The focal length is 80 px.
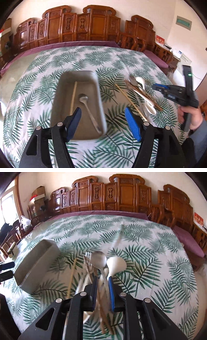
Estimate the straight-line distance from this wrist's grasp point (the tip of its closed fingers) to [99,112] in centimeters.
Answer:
10.0

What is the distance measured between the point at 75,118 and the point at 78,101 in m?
0.151

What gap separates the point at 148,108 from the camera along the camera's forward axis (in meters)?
0.252

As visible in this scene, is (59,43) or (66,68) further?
(59,43)

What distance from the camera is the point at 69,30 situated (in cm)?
89.7

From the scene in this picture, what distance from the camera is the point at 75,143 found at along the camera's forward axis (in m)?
0.154

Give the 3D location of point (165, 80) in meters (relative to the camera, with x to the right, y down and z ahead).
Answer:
(0.421, -0.049, 0.416)

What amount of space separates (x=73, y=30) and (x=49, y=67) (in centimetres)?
97.3

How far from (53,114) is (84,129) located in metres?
0.087

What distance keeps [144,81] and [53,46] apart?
1170 mm

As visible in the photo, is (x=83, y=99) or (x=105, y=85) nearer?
(x=83, y=99)

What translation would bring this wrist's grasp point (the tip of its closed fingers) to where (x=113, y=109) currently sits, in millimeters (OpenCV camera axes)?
(31, 32, 109)

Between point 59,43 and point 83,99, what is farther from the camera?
point 59,43

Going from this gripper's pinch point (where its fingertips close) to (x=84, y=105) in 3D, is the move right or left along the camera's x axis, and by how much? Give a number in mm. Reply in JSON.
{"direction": "left", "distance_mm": 57}

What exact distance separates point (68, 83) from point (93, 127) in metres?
0.178

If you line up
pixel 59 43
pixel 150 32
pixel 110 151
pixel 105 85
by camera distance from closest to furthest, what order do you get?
pixel 110 151 → pixel 105 85 → pixel 59 43 → pixel 150 32

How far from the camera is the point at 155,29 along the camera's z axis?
3.465 feet

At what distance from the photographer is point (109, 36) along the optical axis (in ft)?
3.576

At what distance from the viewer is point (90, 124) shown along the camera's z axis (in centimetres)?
19.7

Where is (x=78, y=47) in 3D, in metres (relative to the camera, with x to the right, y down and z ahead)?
(-0.196, -0.325, 0.548)

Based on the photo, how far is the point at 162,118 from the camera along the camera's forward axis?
230 mm

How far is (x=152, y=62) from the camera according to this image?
57.5cm

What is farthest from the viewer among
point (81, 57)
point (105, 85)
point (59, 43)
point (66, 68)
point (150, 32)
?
point (150, 32)

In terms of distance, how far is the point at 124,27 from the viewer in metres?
1.056

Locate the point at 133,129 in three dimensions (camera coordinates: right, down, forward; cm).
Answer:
(3.6, 5.1, 8.3)

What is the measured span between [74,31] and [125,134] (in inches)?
52.34

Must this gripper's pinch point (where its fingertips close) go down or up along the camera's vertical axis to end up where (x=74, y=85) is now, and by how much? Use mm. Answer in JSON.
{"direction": "up", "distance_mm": 43}
